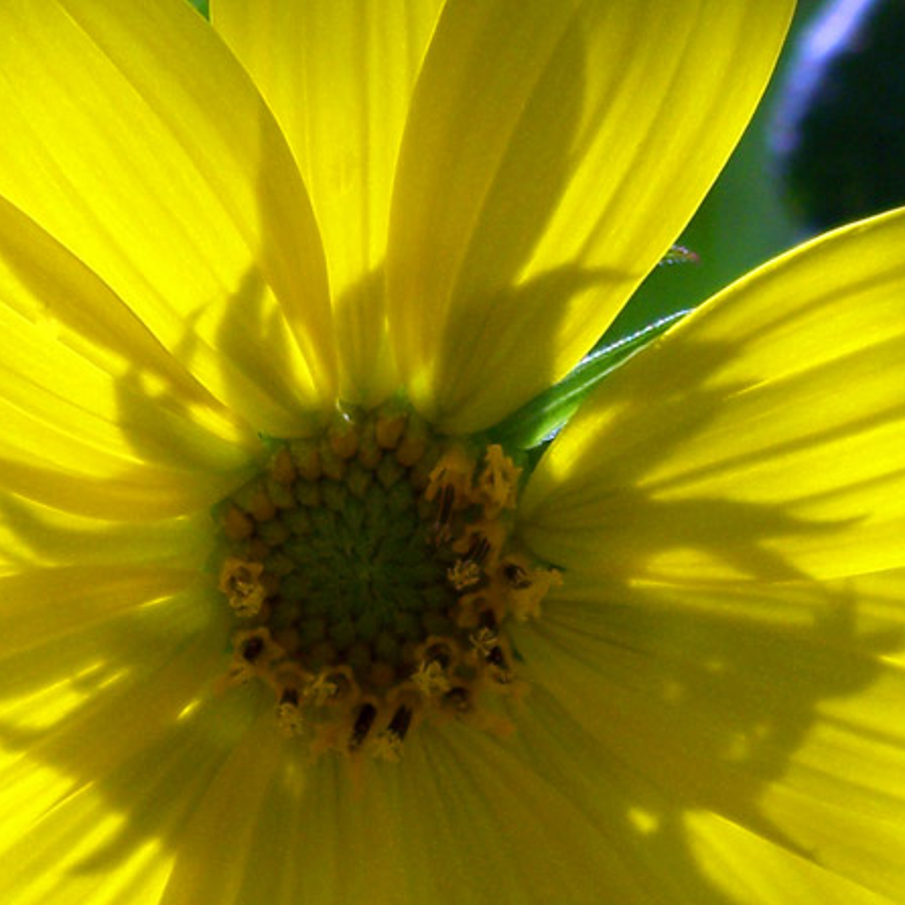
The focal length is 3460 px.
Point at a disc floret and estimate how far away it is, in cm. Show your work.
Location: (378, 583)
Edge pixels: (372, 753), (386, 410)
Span in pixels = sqrt((386 - 372)^2 + (753 - 410)^2) = 343 px
True span: about 1.5 cm
Depth = focal length * true span / span in pixels = 3460 * 1.5 / 343 = 15.1 cm
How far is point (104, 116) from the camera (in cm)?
12.7
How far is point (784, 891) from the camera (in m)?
0.135
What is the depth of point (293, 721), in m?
0.147
